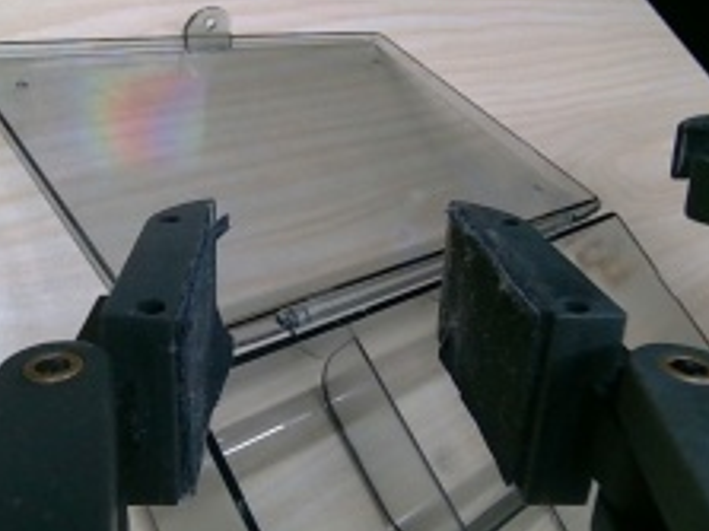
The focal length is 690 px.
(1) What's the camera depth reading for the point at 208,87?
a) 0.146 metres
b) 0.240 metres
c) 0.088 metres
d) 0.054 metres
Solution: b
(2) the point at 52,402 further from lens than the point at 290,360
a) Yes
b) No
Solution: b
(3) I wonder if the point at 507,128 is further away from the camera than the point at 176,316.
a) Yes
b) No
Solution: a
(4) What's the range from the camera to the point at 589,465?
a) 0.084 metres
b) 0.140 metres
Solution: a
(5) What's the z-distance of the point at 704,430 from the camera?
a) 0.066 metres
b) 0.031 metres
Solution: a
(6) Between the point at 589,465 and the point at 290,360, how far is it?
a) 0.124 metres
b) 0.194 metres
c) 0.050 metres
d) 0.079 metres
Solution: a
